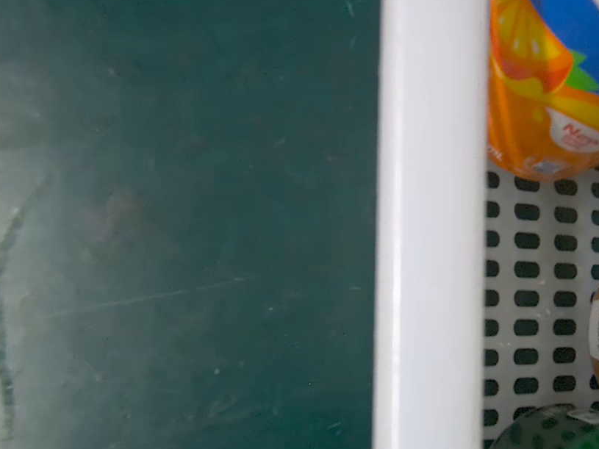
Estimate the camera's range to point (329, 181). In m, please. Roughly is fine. 0.17m.
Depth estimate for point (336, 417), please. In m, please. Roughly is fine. 0.16m.
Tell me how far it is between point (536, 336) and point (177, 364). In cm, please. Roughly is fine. 12cm.
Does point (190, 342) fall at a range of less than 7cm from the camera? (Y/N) N.
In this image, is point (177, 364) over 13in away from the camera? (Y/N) N.
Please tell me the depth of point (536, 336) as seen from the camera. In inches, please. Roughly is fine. 6in.
